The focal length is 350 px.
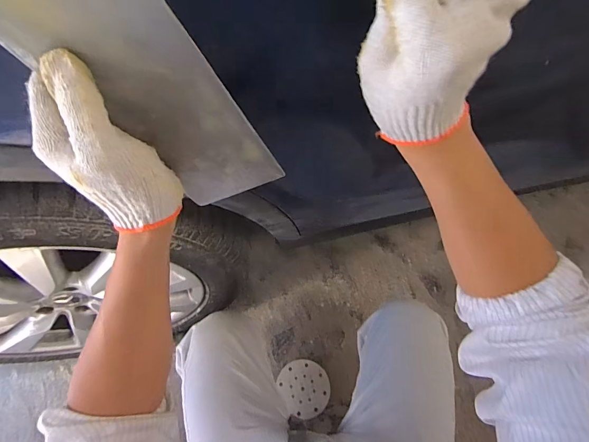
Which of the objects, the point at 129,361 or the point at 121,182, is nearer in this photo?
the point at 121,182

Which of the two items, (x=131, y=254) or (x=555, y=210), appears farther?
(x=555, y=210)

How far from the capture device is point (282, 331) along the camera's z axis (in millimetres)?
1002

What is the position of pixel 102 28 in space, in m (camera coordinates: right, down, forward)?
(-0.111, -0.111, 0.200)

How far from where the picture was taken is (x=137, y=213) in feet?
0.830

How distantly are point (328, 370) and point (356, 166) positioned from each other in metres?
0.613

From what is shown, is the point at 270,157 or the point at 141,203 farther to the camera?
the point at 270,157

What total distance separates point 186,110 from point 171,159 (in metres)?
0.054

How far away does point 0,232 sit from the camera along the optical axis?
41.9 centimetres

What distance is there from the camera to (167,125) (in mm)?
269

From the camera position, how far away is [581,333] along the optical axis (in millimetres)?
271

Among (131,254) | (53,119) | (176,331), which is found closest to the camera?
(53,119)

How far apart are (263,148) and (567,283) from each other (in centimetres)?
27.6

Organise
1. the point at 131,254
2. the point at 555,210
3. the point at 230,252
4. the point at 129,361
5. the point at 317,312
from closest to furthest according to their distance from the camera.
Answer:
the point at 131,254, the point at 129,361, the point at 230,252, the point at 317,312, the point at 555,210

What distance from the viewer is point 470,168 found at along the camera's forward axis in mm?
279

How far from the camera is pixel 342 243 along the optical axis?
3.680ft

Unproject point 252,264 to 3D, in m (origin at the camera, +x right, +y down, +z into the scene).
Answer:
(-0.136, 0.140, 1.115)

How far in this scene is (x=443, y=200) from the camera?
0.295 m

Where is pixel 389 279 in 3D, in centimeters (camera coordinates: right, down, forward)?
(29.9, 18.5, 109.0)

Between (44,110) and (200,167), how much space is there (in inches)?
4.78

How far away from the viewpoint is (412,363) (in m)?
0.671

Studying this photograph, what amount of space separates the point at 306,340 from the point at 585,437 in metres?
0.797

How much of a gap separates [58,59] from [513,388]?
1.294ft
